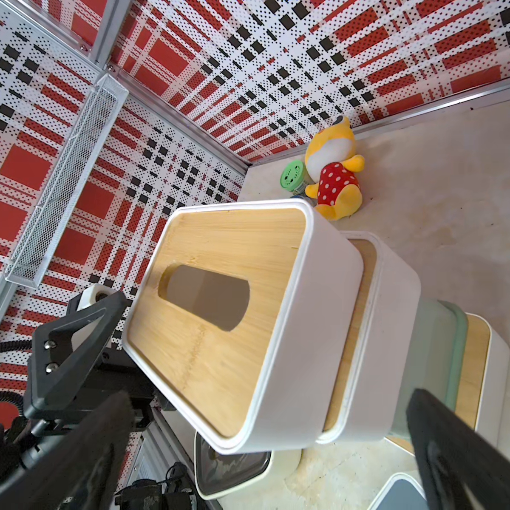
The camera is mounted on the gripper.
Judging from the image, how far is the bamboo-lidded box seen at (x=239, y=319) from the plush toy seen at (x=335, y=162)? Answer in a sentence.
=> The actual distance between the bamboo-lidded box seen at (x=239, y=319) and the plush toy seen at (x=335, y=162) is close to 436 millimetres.
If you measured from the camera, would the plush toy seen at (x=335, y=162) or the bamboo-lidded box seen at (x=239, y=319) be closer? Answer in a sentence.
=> Between the plush toy seen at (x=335, y=162) and the bamboo-lidded box seen at (x=239, y=319), the lens is nearest to the bamboo-lidded box.
